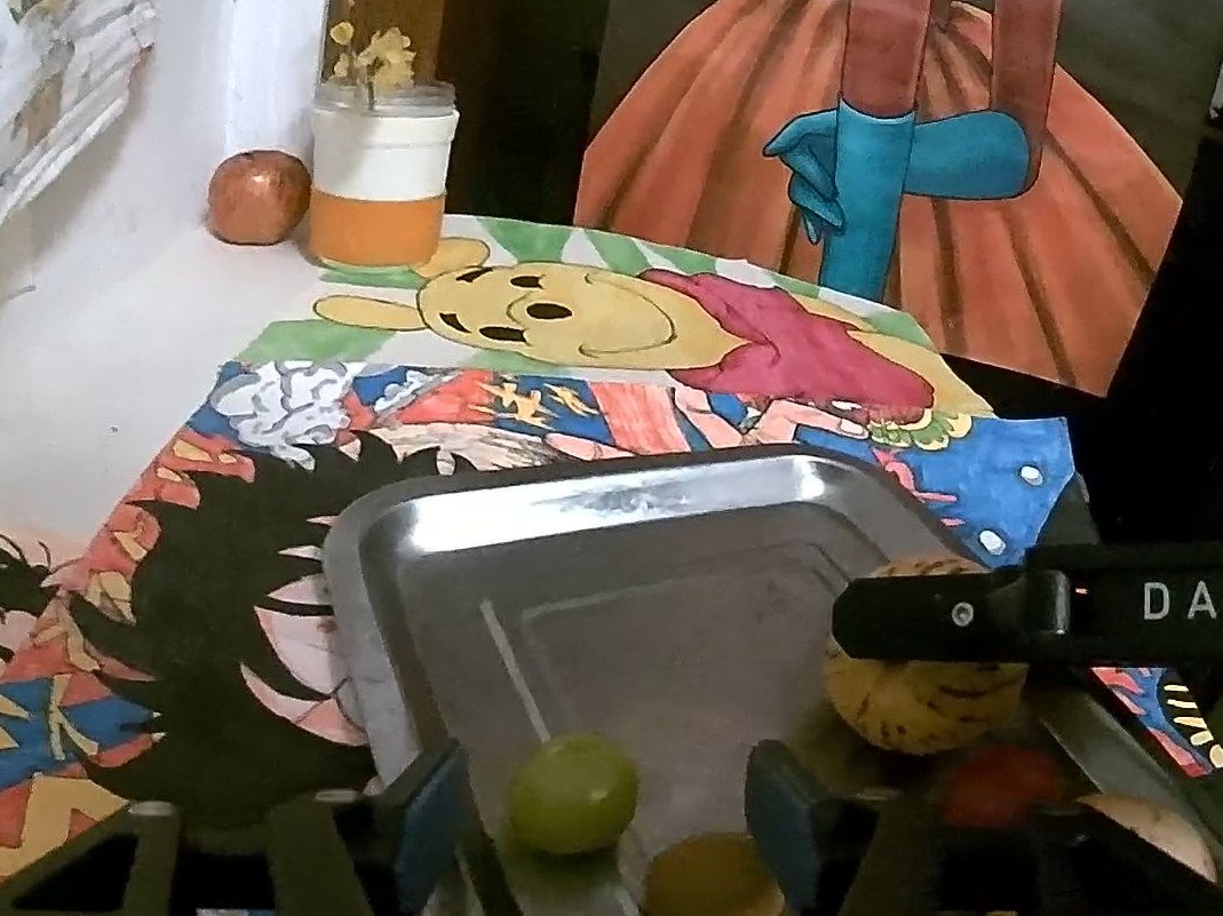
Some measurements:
Depth reading at the green grape? Tell me briefly. It's about 17.0 cm away.
the green grape how wide
Tell me briefly. Roughly 2.6 cm.
